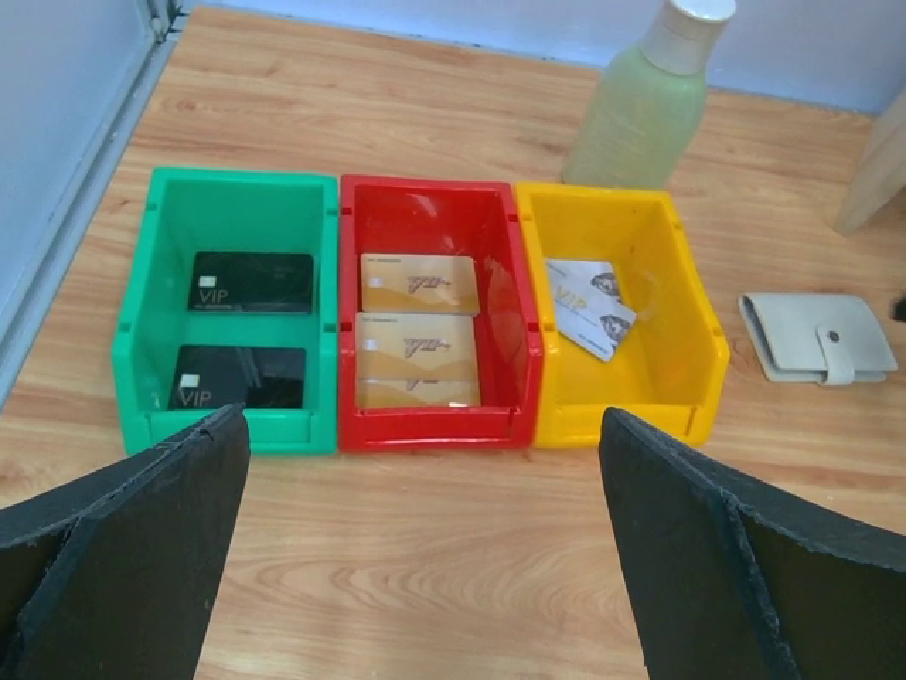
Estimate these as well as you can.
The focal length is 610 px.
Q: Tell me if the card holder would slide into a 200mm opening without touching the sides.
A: Yes
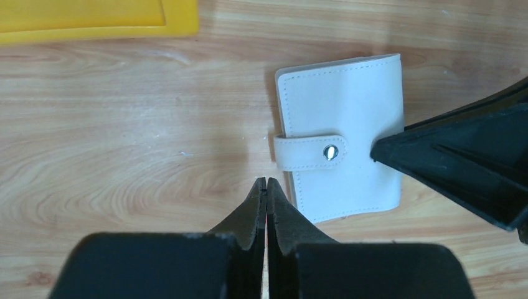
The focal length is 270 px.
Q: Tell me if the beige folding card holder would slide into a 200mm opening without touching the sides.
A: Yes
